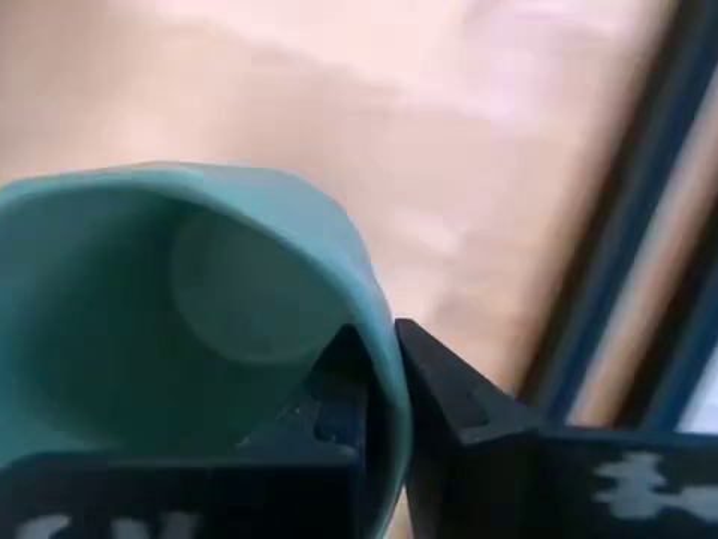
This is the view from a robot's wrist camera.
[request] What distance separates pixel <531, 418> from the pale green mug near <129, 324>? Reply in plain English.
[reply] 4.6 inches
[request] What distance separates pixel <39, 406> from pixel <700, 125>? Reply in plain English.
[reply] 9.8 inches
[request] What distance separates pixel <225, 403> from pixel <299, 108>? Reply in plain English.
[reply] 4.5 inches
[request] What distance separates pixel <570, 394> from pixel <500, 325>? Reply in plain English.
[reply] 1.6 inches
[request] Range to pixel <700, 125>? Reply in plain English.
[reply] Around 8.1 inches.
